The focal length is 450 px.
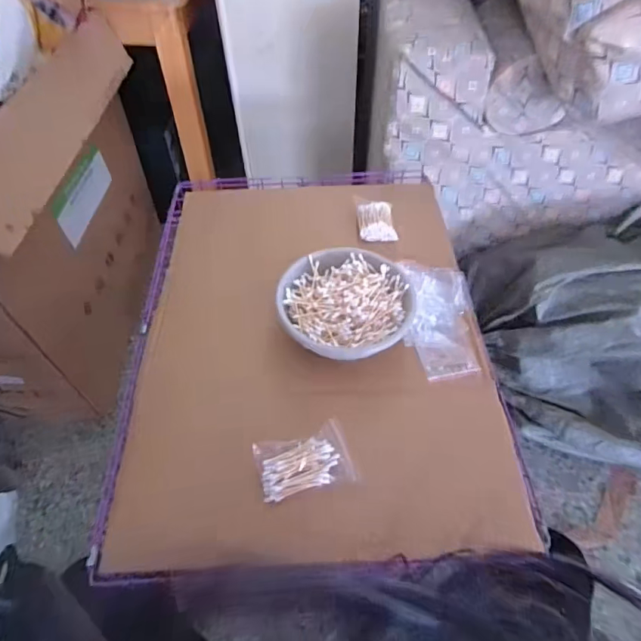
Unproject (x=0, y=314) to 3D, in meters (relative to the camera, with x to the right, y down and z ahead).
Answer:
(-0.620, -0.011, 0.873)

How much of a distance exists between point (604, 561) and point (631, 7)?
108.9 centimetres

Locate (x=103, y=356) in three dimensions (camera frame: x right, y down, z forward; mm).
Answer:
(-577, 96, 1202)

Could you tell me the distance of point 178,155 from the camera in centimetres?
147.3

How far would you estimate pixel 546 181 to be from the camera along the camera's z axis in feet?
3.389

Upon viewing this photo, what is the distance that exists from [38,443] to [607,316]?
1.355 meters

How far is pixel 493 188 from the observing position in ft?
3.445

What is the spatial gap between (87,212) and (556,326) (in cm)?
113.5

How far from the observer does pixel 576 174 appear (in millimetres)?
1028

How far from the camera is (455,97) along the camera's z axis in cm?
86.5

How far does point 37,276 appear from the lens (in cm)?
94.4

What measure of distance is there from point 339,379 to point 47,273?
0.742 m

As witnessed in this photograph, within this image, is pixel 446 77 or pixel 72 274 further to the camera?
pixel 72 274

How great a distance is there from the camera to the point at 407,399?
22.87 inches

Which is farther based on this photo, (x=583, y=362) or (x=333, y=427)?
(x=583, y=362)

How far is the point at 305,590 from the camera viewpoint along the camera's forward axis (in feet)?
1.297

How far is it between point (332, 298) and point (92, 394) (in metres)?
0.860

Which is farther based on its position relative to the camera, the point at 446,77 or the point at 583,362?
the point at 583,362

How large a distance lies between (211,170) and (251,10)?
0.540 meters

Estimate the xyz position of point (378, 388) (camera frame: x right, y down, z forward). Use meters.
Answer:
(0.076, 0.088, 0.589)

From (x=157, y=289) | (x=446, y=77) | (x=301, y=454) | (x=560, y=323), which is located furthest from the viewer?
(x=560, y=323)

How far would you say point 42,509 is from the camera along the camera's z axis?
1.045m

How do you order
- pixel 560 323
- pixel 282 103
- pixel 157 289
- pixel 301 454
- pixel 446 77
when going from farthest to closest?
pixel 282 103 > pixel 560 323 > pixel 446 77 > pixel 157 289 > pixel 301 454
